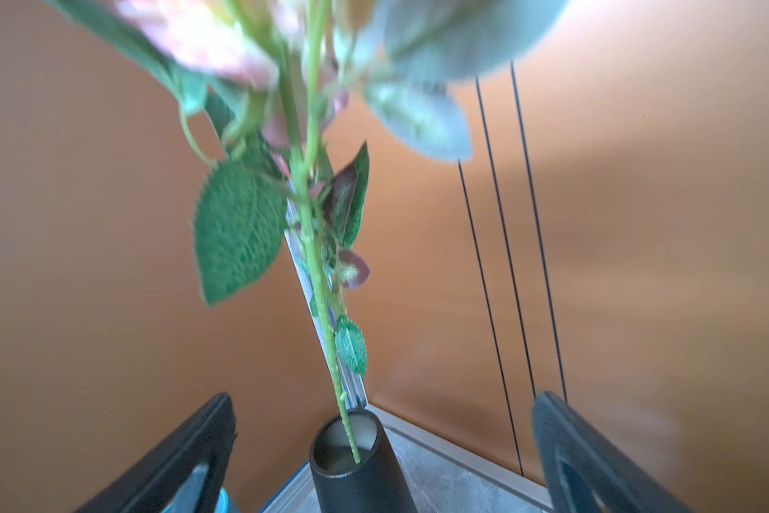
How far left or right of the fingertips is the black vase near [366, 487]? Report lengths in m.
Left: 0.014 meters.
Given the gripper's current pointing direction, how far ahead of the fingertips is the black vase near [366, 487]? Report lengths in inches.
Approx. 2.9 inches.
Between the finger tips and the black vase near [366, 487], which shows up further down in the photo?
The black vase near [366, 487].
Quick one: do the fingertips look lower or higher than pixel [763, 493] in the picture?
Higher.
